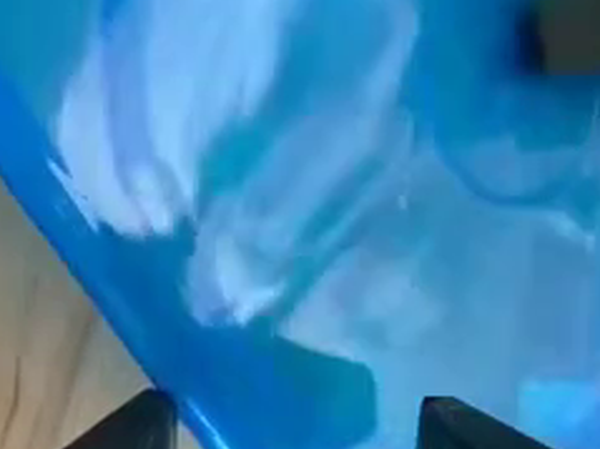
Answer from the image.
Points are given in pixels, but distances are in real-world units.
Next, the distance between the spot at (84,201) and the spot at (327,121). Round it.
4 cm.

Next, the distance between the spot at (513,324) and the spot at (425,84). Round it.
5 cm.

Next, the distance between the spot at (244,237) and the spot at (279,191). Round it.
1 cm.

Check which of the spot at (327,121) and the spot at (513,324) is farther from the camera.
The spot at (513,324).

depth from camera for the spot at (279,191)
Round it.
12 cm.

